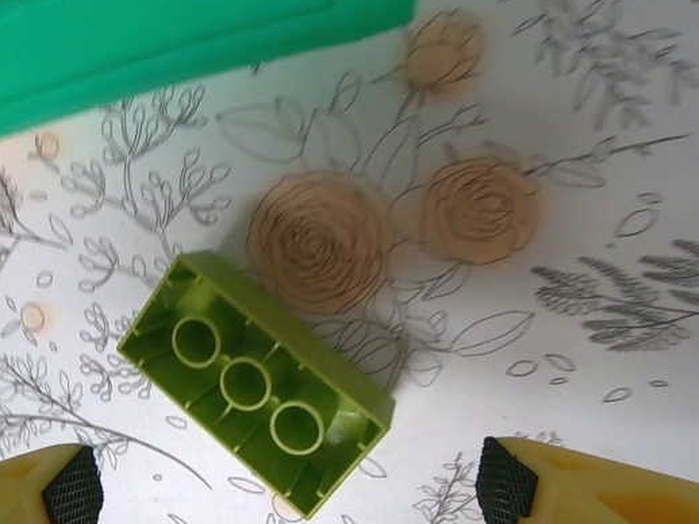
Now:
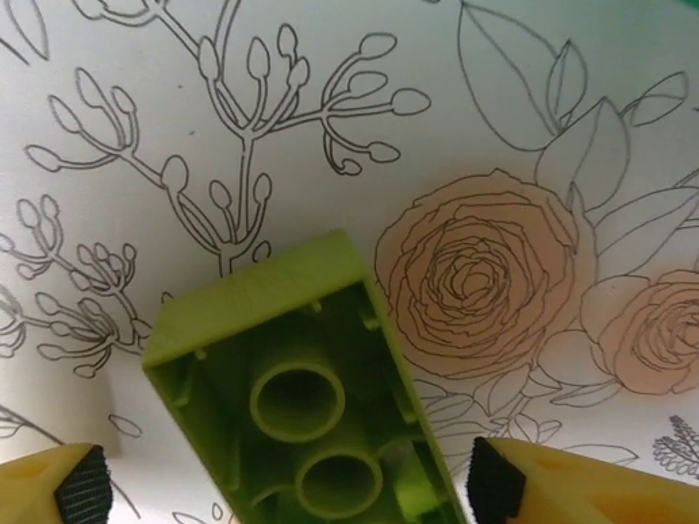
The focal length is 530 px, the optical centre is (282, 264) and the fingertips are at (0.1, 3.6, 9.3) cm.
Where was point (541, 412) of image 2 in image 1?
[423, 310]
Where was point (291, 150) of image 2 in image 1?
[180, 226]
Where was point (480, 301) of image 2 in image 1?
[325, 254]
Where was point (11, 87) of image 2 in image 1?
[65, 261]
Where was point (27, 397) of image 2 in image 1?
[123, 421]
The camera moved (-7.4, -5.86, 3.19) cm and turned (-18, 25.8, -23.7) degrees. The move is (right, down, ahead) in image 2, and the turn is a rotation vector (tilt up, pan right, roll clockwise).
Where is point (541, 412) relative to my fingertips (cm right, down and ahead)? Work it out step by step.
Same point in image 1: (423, 310)
Lens distortion: small
With the camera's turn undone = (423, 310) rotated by (18, -25.8, 23.7) degrees = (190, 147)
Disparity in x = 190 - 541 = -351 px
Pixels from centre = 190 - 282 = -92 px
Depth = (focal length × move right - pixels from centre × move ahead) / disparity = (530 × (-7.4) - (-92) × 3.19) / (-351) = (-3922 - (-293.48)) / (-351) = -3628.52 / (-351) = 10.3 cm
Right of the camera = (x - centre x) × depth / focal length = (541 - 282) × 10.3 / 530 = 5.0 cm
Down from the camera = (y - centre y) × depth / focal length = (412 - 264) × 10.3 / 530 = 2.9 cm
From the fingertips = (right, down, depth) - fingertips = (5.0, 2.9, 10.3) - (0.1, 3.6, 9.3) = (4.9, -0.7, 1.0) cm
Between the fingers? maybe
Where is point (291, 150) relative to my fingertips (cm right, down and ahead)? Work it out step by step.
Same point in image 1: (180, 226)
Lens distortion: small
With the camera's turn undone = (180, 226) rotated by (18, -25.8, 23.7) degrees = (-57, -92)
Disparity in x = -57 - 291 = -348 px
Pixels from centre = -57 - 282 = -339 px
Depth = (focal length × move right - pixels from centre × move ahead) / disparity = (530 × (-7.4) - (-339) × 3.19) / (-348) = (-3922 - (-1081.41)) / (-348) = -2840.59 / (-348) = 8.2 cm
Right of the camera = (x - centre x) × depth / focal length = (291 - 282) × 8.2 / 530 = 0.1 cm
Down from the camera = (y - centre y) × depth / focal length = (150 - 264) × 8.2 / 530 = -1.8 cm
From the fingertips = (right, down, depth) - fingertips = (0.1, -1.8, 8.2) - (0.1, 3.6, 9.3) = (0.0, -5.4, -1.1) cm
Between the fingers? no
